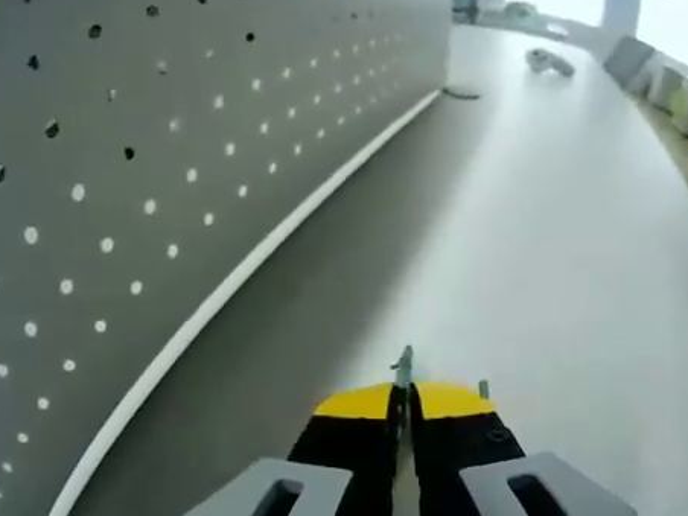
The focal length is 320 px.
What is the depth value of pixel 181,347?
Around 158 millimeters.
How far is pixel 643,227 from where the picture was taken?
Its depth is about 182 millimeters.
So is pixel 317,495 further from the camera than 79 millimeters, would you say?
no
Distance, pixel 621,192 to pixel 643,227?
Close to 52 millimeters.
